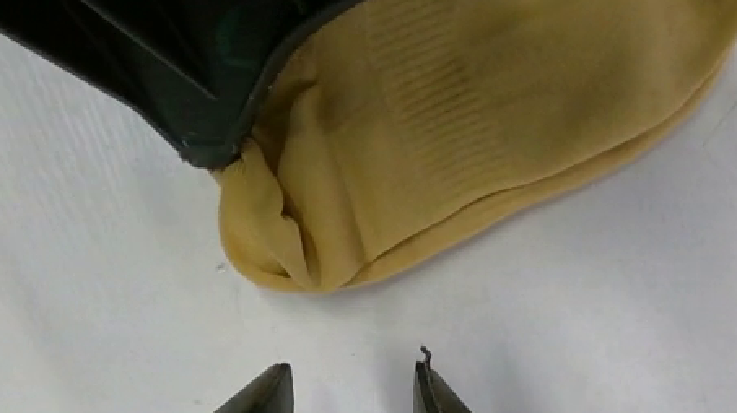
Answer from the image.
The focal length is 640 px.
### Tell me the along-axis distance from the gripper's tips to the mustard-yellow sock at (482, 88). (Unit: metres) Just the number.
0.072

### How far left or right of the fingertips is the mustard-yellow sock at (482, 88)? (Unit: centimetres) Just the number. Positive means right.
+3.4

